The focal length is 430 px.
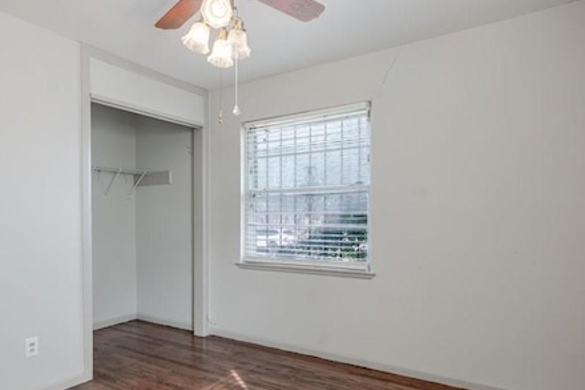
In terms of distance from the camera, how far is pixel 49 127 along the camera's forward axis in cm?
280

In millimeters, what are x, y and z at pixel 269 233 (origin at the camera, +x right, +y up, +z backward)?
(-227, -368, -3986)

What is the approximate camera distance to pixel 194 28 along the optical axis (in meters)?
1.85

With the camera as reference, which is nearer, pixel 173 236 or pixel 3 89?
pixel 3 89

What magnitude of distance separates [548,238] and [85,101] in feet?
10.6

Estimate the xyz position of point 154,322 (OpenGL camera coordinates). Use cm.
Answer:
(-156, -145, -460)

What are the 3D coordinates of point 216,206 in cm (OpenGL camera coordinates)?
(-77, -12, -418)

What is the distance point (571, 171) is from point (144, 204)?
12.9 feet

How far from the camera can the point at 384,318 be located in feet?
10.9

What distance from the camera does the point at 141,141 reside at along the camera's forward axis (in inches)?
190

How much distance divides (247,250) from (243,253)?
47mm

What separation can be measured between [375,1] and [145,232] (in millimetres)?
3383

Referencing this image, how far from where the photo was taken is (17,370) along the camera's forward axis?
2502mm

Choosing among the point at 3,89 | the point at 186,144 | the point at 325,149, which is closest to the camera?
the point at 3,89

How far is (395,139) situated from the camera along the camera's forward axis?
336 cm

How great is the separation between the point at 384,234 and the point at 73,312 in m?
2.39

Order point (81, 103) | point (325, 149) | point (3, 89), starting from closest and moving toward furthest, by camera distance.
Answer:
point (3, 89), point (81, 103), point (325, 149)

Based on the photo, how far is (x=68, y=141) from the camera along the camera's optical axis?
2915mm

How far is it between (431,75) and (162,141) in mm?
2807

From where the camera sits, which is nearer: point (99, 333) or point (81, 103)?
point (81, 103)

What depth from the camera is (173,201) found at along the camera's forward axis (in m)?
4.52

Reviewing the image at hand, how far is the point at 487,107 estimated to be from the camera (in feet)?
9.98

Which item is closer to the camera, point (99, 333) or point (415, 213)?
point (415, 213)
